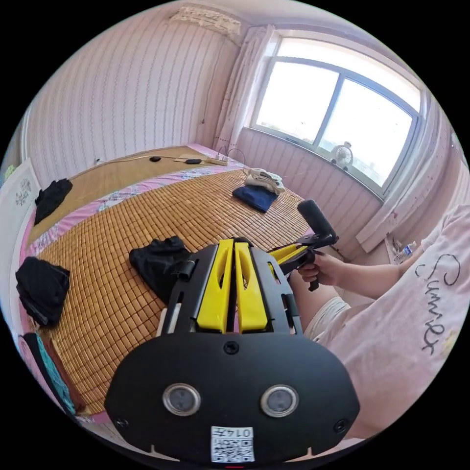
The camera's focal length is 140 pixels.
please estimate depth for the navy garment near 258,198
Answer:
87.5 cm.
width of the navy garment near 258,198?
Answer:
24.6 cm.
